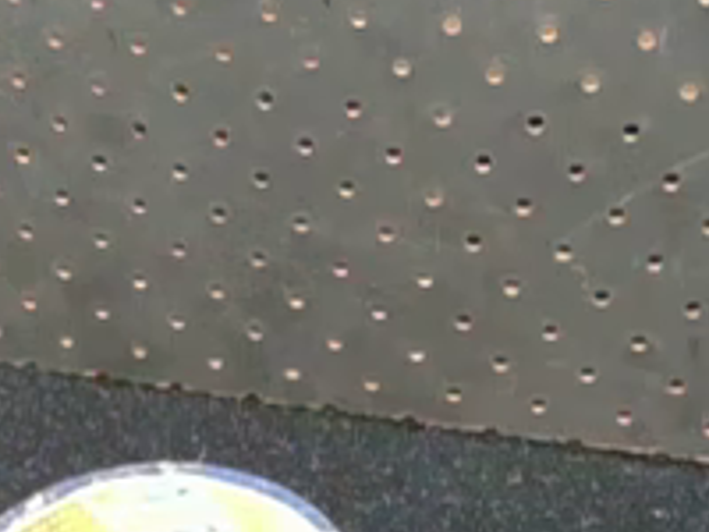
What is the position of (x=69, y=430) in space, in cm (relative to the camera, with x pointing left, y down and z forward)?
(9.3, 5.3, 36.6)

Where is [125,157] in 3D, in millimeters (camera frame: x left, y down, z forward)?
(72, -34, 356)

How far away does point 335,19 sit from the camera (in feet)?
1.083

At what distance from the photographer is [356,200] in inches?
13.87

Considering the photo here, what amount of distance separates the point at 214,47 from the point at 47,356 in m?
0.126

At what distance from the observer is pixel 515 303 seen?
35.9 centimetres

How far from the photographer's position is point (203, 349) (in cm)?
38.1

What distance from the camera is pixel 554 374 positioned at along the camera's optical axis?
367 mm

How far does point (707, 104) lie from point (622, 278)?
0.055 metres

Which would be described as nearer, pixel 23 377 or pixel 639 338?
pixel 639 338

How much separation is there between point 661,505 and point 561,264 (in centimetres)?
7.6

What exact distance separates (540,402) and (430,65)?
4.42 inches

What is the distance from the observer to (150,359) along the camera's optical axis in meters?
0.386

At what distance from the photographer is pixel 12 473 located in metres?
0.345

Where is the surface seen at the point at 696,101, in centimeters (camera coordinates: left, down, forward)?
(-9.0, -4.4, 32.7)

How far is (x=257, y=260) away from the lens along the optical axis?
36.5cm

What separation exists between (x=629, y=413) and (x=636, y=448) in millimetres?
13

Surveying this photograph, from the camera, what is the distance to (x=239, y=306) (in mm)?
373

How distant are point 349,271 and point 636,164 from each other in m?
0.089
